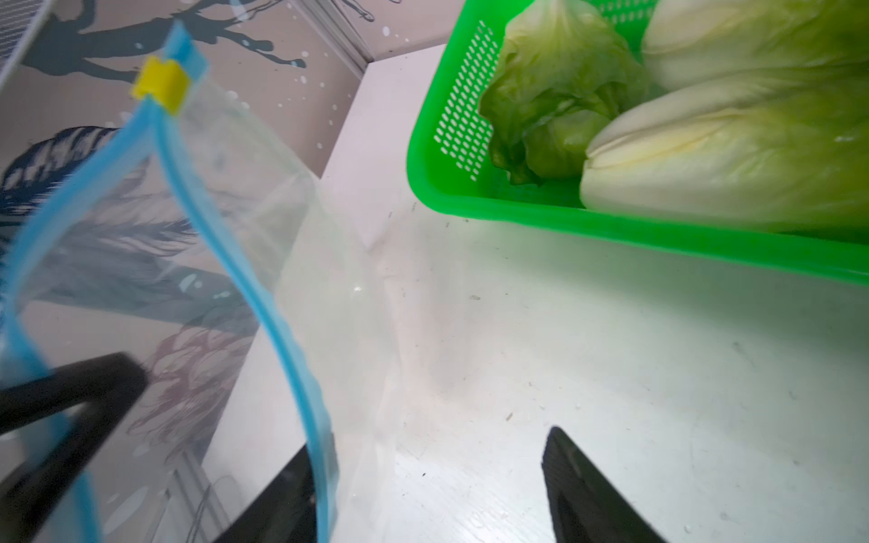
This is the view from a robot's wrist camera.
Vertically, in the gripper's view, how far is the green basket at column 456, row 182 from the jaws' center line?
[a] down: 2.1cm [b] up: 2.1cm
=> b
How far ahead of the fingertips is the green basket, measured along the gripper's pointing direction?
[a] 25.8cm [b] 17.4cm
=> a
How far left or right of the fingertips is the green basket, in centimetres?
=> Right: 1.9cm
